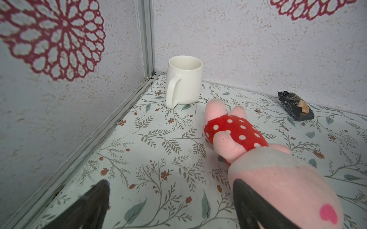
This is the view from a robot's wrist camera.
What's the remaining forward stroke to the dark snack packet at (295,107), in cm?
20.8cm

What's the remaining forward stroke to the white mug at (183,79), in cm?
21.3cm

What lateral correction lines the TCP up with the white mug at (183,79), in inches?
right: 0.8in

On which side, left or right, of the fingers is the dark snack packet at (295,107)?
right

